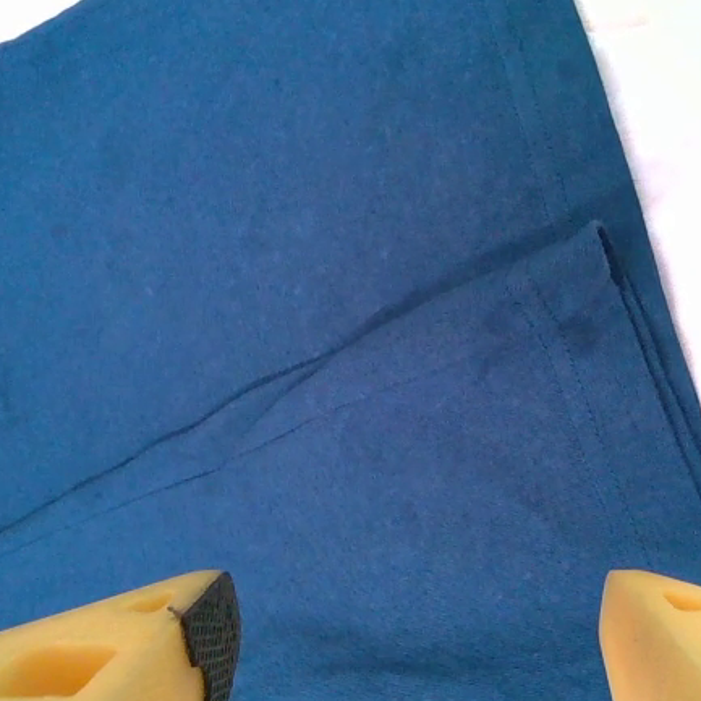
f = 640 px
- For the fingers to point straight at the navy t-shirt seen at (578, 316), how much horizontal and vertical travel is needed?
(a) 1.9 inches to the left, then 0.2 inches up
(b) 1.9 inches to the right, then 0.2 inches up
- (b) 1.9 inches to the right, then 0.2 inches up
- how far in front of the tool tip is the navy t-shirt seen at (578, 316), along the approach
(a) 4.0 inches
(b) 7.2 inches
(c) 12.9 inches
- (a) 4.0 inches
